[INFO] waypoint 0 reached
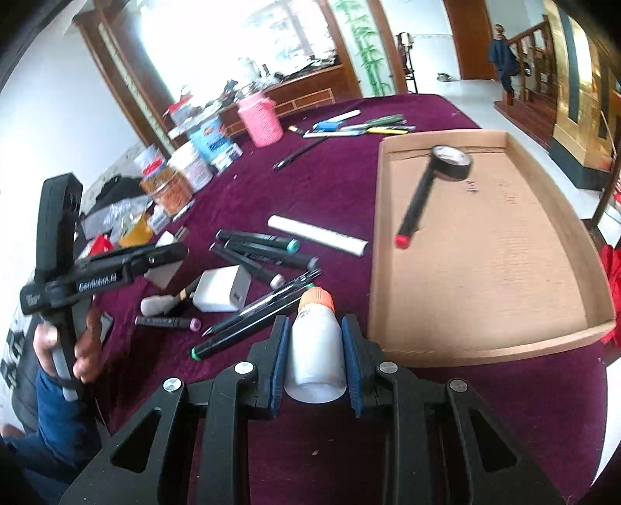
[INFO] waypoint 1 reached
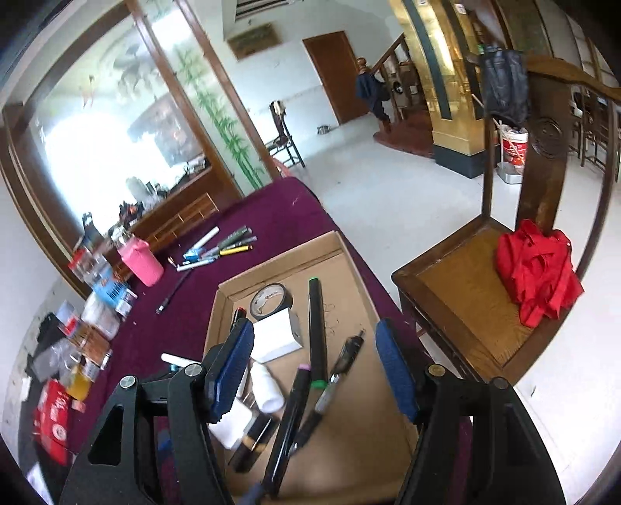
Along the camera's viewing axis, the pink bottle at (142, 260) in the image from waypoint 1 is 52.7 cm out.
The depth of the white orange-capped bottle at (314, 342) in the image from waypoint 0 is 10.1 cm.
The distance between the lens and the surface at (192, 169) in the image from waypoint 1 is 112.9 cm.
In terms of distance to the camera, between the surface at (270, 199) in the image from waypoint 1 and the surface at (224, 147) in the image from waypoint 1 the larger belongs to the surface at (224, 147) in the image from waypoint 1.
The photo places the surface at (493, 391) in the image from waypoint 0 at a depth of 11.2 cm.
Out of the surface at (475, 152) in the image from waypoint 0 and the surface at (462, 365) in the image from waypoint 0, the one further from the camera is the surface at (475, 152) in the image from waypoint 0.
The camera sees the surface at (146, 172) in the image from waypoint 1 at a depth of 112.1 cm.
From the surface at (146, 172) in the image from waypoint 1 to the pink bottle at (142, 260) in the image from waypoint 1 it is 97.7 cm.
